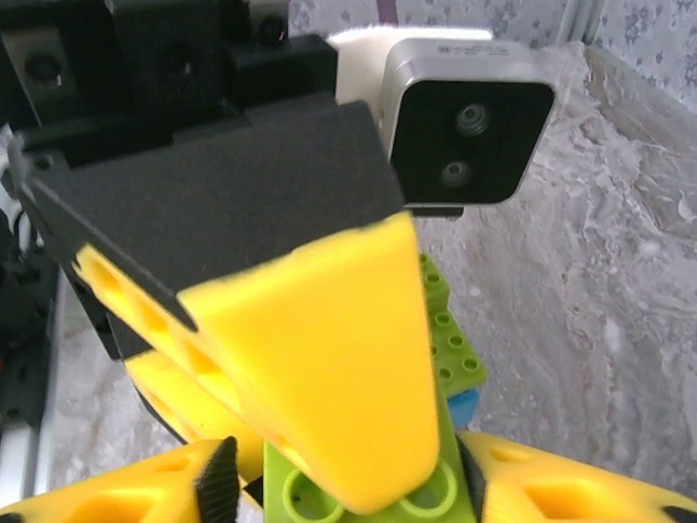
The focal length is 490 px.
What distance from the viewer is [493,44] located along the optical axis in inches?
5.18

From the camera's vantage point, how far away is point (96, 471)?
0.35 metres

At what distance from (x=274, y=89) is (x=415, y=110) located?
0.04 metres

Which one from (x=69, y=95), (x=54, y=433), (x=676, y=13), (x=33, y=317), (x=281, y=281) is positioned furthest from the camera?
(x=676, y=13)

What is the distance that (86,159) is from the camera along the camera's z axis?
0.297 ft

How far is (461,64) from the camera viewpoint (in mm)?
123

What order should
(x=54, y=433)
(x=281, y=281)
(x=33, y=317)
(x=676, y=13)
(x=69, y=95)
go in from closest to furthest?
1. (x=281, y=281)
2. (x=69, y=95)
3. (x=54, y=433)
4. (x=33, y=317)
5. (x=676, y=13)

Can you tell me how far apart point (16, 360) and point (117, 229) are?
42.5cm

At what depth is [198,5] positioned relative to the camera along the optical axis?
0.288ft

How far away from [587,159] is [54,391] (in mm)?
572

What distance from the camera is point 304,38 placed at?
10.8 cm

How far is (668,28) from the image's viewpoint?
0.61 meters

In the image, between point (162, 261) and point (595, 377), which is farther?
point (595, 377)

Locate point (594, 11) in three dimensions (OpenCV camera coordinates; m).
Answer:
(0.352, -0.358, 0.711)

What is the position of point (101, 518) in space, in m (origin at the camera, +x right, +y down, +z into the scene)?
(-0.037, 0.038, 0.070)

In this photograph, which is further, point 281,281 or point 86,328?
point 86,328

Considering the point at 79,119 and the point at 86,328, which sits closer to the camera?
the point at 79,119

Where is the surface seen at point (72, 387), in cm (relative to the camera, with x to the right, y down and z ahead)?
(-22.8, 10.4, 39.2)

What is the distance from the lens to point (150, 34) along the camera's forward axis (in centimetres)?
8.6

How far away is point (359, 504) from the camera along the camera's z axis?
6.6cm

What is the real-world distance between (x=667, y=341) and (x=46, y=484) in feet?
1.60

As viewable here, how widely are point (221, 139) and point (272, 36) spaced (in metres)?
0.04
